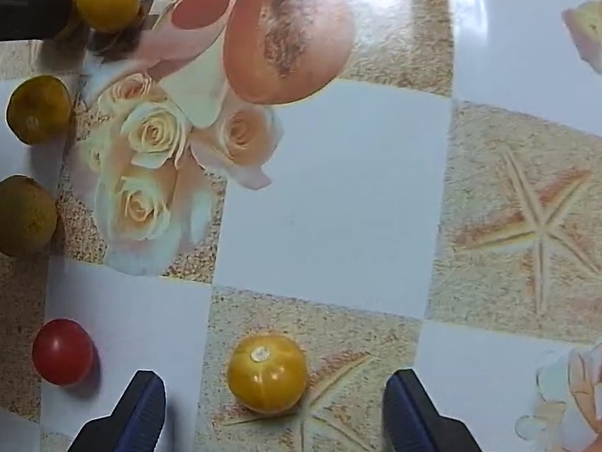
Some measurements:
### How much jaw opening does the yellow cherry tomato near (x=266, y=366) require? Answer in a sentence.
The estimated width of the yellow cherry tomato near (x=266, y=366) is 2.3 centimeters.

### How far apart, point to point, are the yellow cherry tomato near (x=266, y=366) and the red tomato near (x=64, y=359)? Answer in a sentence.
The distance of the yellow cherry tomato near (x=266, y=366) from the red tomato near (x=64, y=359) is about 6.6 centimeters.

